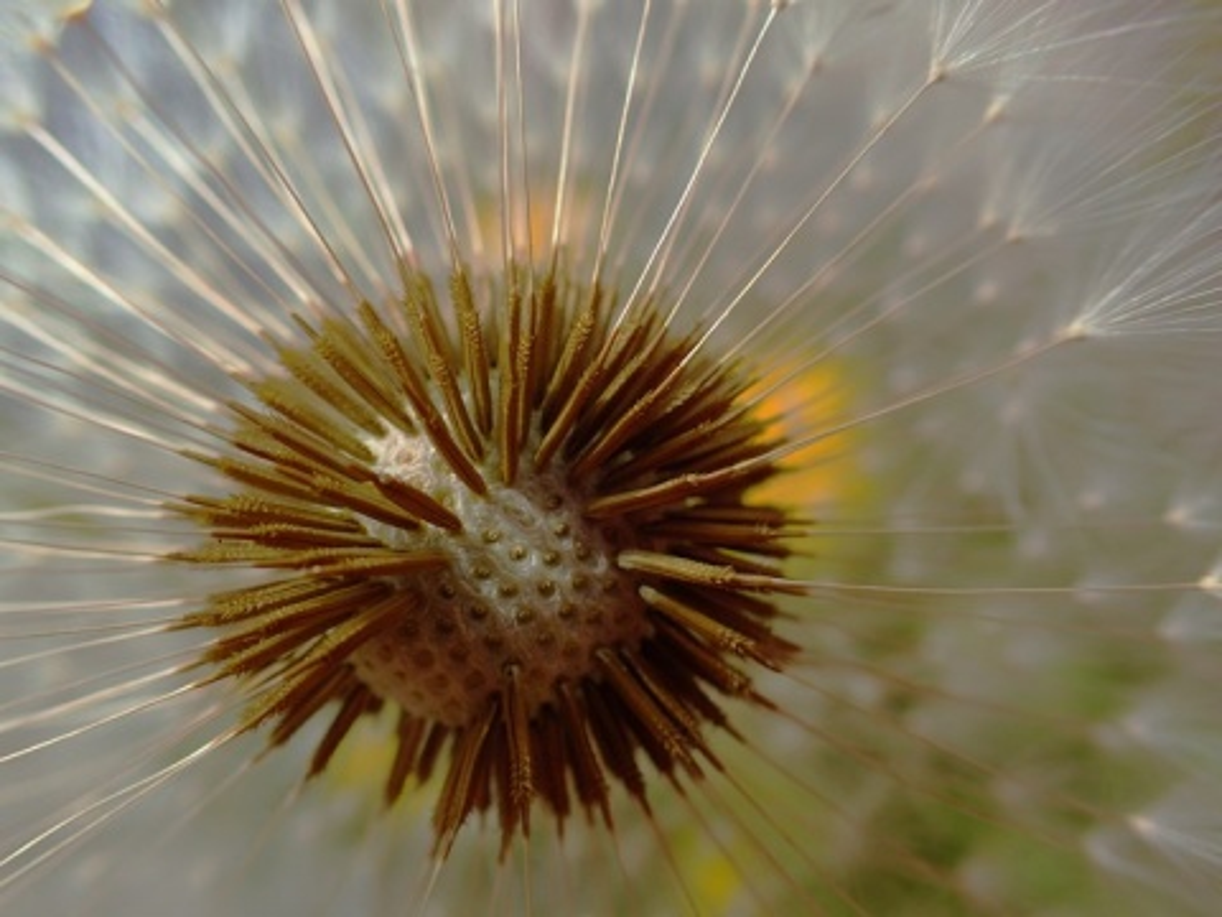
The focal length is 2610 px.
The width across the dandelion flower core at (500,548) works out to 1.5 cm.
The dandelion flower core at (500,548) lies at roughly 6.1 cm from the camera.
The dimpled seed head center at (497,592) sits 6.1 cm from the camera.
